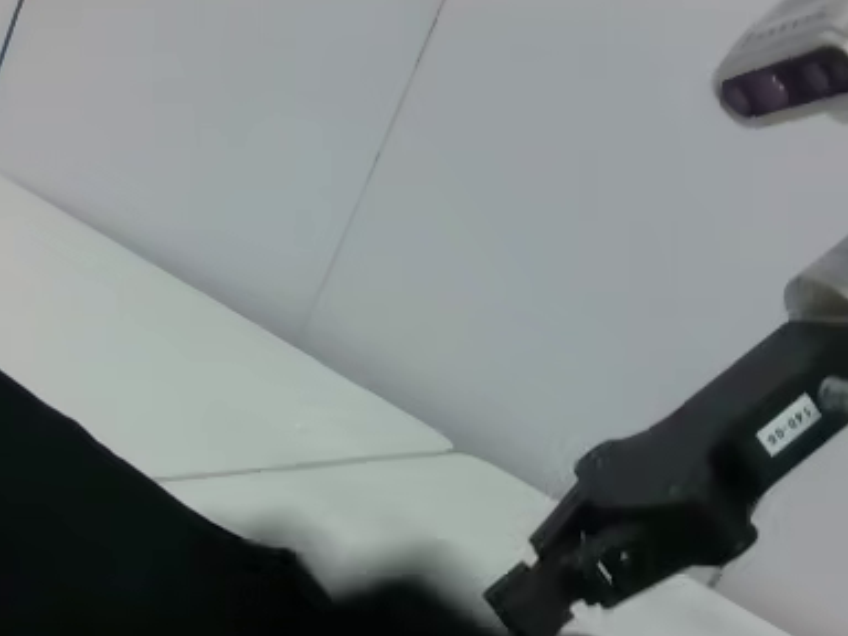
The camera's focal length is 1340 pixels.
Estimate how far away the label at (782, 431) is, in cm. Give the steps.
Actual size: about 2.3 cm
Edges: (765, 446), (814, 404)
Apparent size = sqrt((814 - 765)^2 + (446 - 404)^2) = 65 px
Distance from the camera = focal length * actual size / apparent size = 1340 * 2.3 / 65 = 47.4 cm
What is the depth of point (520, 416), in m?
0.985
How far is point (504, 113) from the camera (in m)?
0.979
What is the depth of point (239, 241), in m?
1.100
